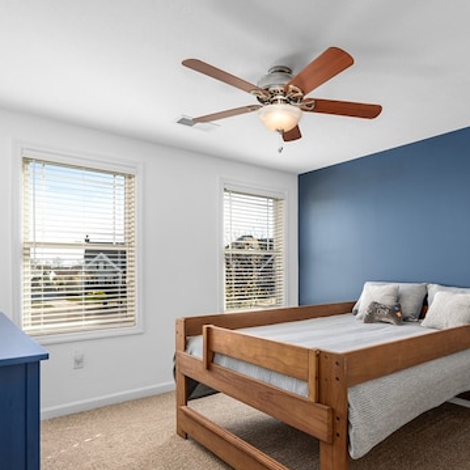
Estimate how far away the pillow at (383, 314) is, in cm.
325.0
